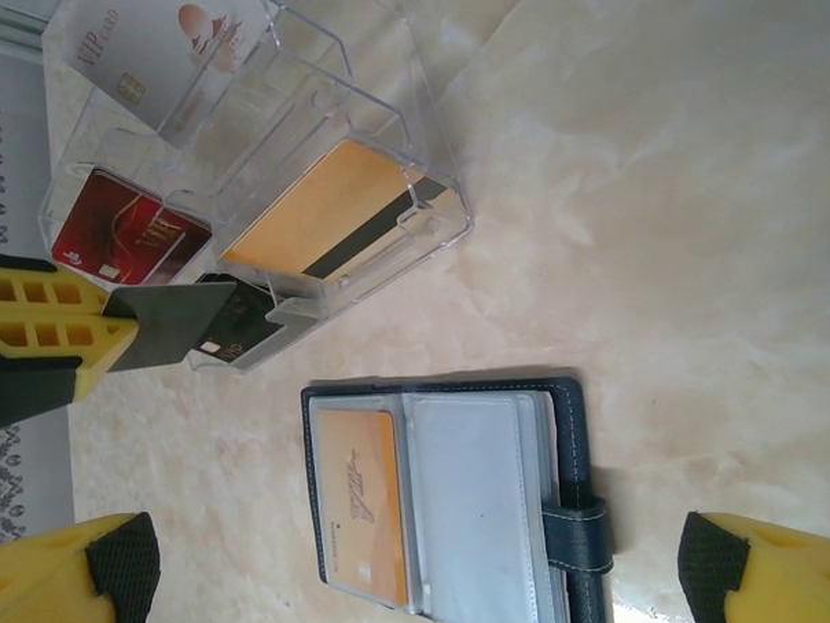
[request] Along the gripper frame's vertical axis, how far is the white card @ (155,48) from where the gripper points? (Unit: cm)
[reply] 8.2 centimetres up
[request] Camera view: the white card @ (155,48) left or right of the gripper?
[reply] left
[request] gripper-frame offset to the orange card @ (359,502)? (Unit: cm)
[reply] 2.7 centimetres to the left, 10.7 centimetres down, 12.4 centimetres forward
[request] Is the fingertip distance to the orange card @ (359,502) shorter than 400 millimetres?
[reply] yes
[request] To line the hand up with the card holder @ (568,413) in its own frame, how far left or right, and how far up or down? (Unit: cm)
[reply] 5.1 centimetres to the right, 3.0 centimetres down
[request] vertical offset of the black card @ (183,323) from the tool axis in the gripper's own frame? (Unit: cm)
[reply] 3.5 centimetres down
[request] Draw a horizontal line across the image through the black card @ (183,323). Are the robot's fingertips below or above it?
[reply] below
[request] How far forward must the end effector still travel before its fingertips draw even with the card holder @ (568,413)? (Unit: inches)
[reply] about 3.3 inches
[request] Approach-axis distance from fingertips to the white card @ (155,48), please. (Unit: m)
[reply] about 0.156 metres
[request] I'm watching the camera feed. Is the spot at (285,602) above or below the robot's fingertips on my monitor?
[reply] below
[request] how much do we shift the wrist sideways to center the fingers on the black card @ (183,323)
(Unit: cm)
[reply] 11.2 centimetres to the left
